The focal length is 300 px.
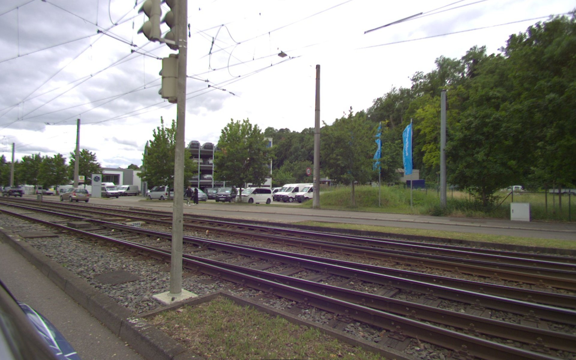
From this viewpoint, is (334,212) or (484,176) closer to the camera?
(484,176)

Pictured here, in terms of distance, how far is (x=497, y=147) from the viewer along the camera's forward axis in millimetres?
17702

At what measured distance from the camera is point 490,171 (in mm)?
16552

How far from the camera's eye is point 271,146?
100 ft

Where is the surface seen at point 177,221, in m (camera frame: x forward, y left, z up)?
(13.89, 4.91, -1.92)

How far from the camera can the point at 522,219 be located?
15758mm

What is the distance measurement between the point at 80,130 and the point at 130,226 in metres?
40.4

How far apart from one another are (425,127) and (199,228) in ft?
243

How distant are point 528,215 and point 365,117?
1162cm

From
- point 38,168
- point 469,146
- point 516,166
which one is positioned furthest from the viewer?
point 38,168

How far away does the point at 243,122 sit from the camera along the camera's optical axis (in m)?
30.7

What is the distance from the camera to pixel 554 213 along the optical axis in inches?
657

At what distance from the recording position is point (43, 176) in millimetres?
55138

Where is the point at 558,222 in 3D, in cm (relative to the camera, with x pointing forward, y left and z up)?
(1492, -1369, -210)

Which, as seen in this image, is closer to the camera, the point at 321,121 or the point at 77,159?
the point at 321,121

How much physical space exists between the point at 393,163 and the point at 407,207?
1875 centimetres

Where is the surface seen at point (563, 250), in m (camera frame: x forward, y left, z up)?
(7.04, -6.58, -1.64)

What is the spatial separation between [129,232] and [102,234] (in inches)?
37.4

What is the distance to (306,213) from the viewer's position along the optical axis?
69.0ft

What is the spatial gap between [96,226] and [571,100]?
21.3 meters

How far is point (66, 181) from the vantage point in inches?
2260

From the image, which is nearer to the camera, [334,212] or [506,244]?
[506,244]

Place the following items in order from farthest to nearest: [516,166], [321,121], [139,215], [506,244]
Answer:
[321,121] > [516,166] > [139,215] > [506,244]
